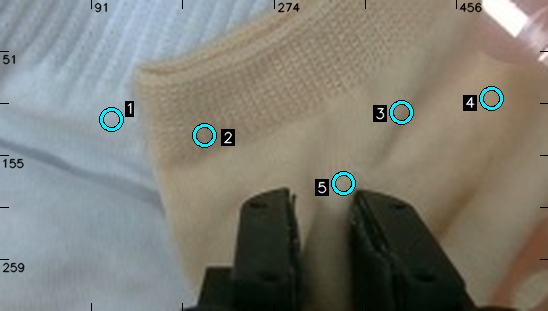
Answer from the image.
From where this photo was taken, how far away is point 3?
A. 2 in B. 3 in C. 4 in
C
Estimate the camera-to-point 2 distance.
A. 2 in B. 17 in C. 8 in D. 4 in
D
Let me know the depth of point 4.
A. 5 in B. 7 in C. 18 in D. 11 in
A
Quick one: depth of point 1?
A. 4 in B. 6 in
A
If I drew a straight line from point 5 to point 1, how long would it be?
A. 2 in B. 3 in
A
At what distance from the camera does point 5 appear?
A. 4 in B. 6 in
A
